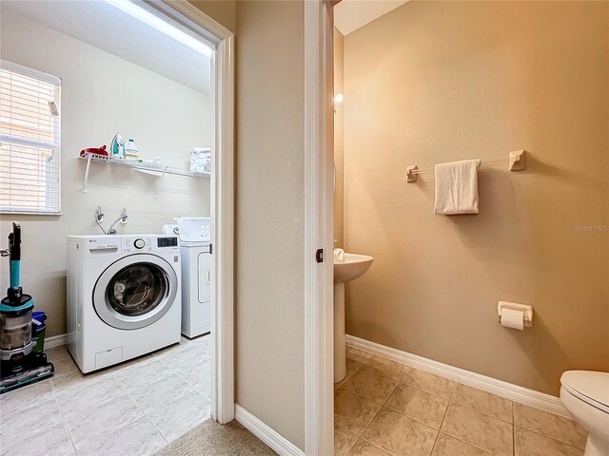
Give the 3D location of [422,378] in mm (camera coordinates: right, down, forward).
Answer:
(796, 1022, 1707)

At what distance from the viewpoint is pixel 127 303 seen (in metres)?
1.99

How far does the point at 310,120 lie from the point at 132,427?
1.72 meters

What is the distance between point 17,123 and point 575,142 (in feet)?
12.3

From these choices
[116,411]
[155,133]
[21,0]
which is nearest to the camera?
[116,411]

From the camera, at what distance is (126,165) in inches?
96.6

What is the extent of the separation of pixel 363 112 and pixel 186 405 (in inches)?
93.7

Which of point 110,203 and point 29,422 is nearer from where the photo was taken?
point 29,422

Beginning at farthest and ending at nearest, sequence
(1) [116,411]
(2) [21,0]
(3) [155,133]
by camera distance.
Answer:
(3) [155,133] > (2) [21,0] > (1) [116,411]

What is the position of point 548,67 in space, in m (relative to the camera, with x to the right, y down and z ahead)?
(1.35, -0.88, 1.39)

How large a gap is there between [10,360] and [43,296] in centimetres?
58

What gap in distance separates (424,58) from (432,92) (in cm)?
27

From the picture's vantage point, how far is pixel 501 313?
1464 mm

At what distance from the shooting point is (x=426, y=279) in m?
1.80

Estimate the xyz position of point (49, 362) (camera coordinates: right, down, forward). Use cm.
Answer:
(-188, 99, 186)

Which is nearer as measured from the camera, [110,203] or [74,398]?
[74,398]

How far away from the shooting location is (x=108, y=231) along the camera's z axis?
7.68 feet

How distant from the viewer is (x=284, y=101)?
43.6 inches

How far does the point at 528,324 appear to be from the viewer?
1.43m

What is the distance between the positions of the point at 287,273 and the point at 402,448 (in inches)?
38.5

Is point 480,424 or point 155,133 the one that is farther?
point 155,133

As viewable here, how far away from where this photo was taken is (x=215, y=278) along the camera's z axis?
1.29 metres

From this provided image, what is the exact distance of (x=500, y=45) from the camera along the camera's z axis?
59.9 inches
